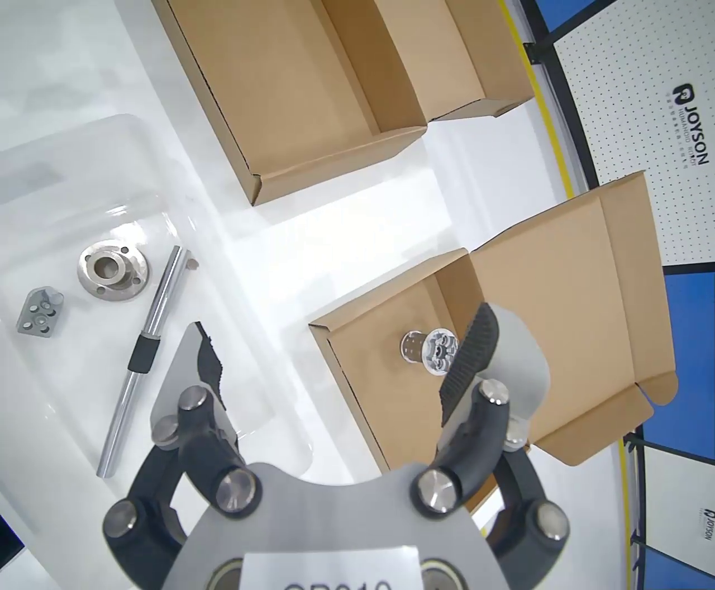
Which is more close to camera, the steel rod or the spot at (621, 507)?

the steel rod

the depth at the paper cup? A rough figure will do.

no paper cup in this image

